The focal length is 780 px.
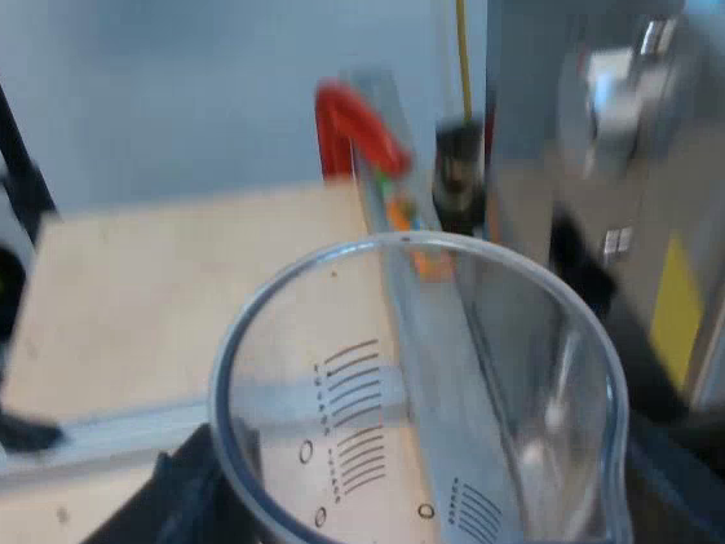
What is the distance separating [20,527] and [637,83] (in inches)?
17.24

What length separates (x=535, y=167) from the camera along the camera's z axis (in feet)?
1.191

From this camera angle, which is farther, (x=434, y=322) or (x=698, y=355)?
(x=698, y=355)

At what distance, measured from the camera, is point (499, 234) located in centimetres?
45.7

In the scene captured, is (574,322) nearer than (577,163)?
Yes

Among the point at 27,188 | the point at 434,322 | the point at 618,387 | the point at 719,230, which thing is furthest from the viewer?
the point at 27,188

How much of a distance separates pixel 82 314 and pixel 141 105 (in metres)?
0.640

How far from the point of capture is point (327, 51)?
3.782ft

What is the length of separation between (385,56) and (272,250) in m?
0.601

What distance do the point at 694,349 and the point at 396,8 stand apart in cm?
97.4

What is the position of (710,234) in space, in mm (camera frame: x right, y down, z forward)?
(95, -10, 213)

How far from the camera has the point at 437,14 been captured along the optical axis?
3.736 feet

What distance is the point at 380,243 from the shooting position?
135 mm

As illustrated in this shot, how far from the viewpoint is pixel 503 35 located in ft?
1.301

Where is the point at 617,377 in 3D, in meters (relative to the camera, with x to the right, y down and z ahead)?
(0.035, 0.015, 0.106)

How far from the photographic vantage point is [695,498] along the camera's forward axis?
0.282ft

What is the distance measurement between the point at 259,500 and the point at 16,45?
3.798 ft

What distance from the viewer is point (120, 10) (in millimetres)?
1087

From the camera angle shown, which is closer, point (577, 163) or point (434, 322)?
point (434, 322)

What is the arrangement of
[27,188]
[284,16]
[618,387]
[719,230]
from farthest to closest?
[284,16], [27,188], [719,230], [618,387]

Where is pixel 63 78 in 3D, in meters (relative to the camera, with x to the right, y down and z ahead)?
(-0.420, -0.273, 1.142)

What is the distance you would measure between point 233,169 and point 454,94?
0.370 m

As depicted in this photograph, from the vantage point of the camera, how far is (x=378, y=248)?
0.135 meters
